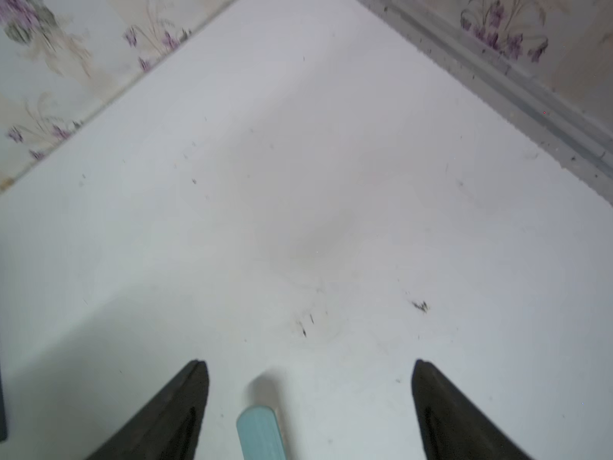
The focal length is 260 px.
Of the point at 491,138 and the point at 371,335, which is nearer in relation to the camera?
the point at 371,335

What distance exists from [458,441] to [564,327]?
21.5cm

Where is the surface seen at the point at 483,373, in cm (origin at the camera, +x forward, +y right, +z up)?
(20.7, 14.0, -10.6)

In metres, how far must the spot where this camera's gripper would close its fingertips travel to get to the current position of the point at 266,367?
0.167

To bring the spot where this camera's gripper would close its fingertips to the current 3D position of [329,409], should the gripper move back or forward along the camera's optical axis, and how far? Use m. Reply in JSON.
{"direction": "forward", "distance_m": 0.127}

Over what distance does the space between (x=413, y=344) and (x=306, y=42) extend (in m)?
0.361

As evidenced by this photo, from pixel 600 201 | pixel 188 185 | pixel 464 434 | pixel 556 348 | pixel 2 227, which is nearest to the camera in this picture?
pixel 464 434

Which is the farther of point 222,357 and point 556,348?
point 222,357

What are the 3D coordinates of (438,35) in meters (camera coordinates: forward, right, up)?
(0.357, 0.182, 0.251)

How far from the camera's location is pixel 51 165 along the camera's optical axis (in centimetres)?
39.0

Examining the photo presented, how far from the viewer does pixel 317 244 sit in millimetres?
265

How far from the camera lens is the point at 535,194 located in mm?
234

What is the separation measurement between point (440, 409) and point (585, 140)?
350 mm

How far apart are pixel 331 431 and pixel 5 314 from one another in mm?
429

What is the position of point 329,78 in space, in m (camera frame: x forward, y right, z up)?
(0.321, 0.029, 0.176)

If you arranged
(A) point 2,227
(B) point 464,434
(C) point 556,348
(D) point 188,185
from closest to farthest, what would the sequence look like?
(B) point 464,434, (C) point 556,348, (D) point 188,185, (A) point 2,227

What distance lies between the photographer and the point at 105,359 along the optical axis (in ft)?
0.921

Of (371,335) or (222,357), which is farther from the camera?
(222,357)

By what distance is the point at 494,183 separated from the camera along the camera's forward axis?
24.5 centimetres

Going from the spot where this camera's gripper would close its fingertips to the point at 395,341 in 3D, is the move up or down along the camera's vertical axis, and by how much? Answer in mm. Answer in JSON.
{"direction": "down", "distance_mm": 40}

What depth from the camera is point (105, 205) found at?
0.343 m

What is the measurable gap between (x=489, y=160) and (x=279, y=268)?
0.228 m

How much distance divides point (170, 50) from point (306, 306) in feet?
1.506

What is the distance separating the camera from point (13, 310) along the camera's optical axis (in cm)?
32.7

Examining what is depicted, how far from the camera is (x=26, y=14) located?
0.320 meters

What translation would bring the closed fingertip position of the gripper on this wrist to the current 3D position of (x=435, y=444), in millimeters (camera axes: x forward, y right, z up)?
(-16, 40, -11)

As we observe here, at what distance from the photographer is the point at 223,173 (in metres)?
0.316
